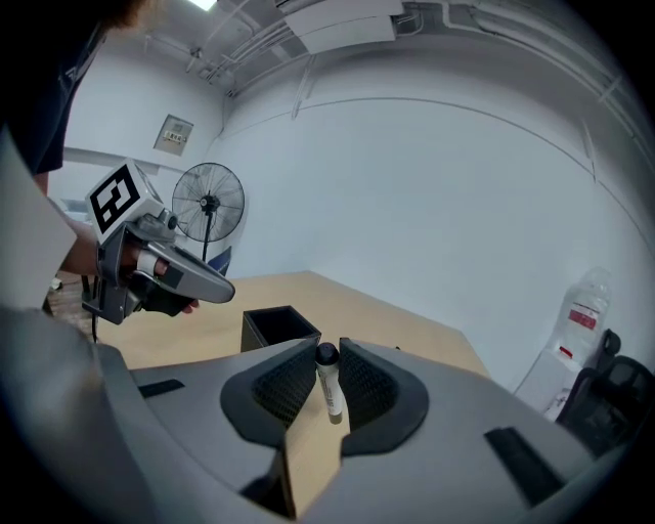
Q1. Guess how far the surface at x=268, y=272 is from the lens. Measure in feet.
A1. approx. 4.0 feet

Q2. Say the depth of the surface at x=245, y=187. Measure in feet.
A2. approx. 4.5 feet

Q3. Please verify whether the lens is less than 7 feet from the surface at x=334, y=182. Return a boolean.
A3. true

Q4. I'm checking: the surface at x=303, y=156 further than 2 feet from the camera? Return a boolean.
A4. true

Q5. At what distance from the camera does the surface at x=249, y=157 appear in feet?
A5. approx. 4.5 feet

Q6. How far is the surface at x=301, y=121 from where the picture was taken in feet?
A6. approx. 3.5 feet

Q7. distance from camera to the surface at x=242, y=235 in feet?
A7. approx. 4.5 feet

